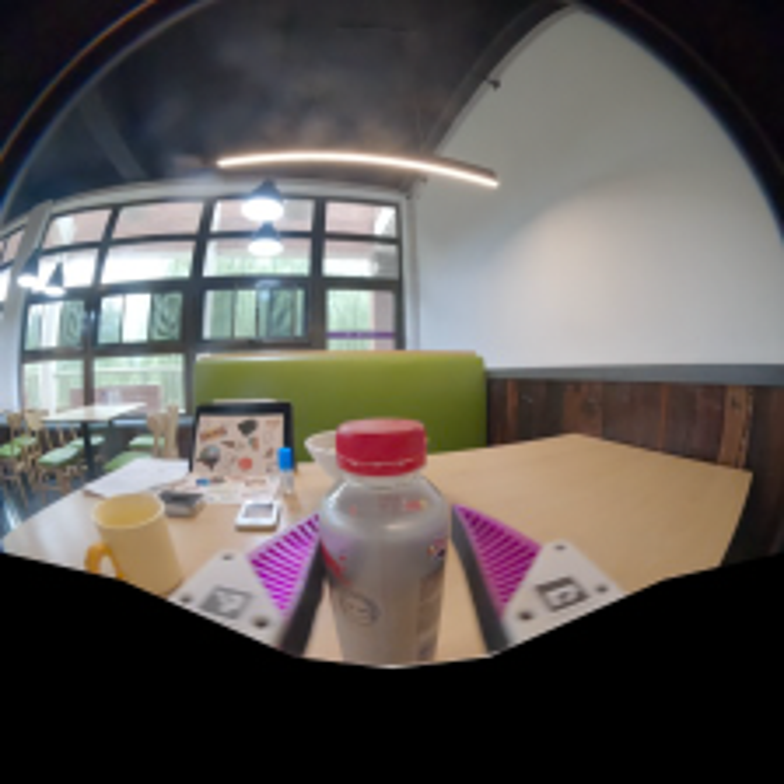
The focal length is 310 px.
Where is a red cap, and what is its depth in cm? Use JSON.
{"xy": [383, 446], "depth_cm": 11.8}
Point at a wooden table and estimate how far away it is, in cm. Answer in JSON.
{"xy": [631, 502], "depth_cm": 34.7}
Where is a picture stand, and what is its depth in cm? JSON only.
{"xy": [239, 442], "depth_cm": 60.8}
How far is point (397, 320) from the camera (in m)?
3.17
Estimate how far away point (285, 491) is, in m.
0.49
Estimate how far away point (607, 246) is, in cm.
77.9
